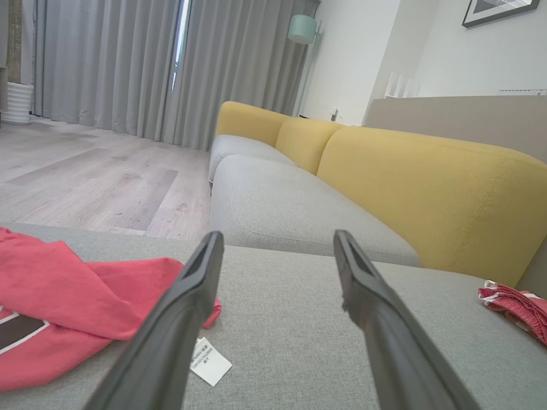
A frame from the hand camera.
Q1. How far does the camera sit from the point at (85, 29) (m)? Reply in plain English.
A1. Roughly 2.96 meters from the viewpoint.

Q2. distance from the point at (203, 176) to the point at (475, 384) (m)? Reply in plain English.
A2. I'd say 2.23 meters.

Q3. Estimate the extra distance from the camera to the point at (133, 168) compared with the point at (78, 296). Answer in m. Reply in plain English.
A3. It's 1.86 meters deeper.

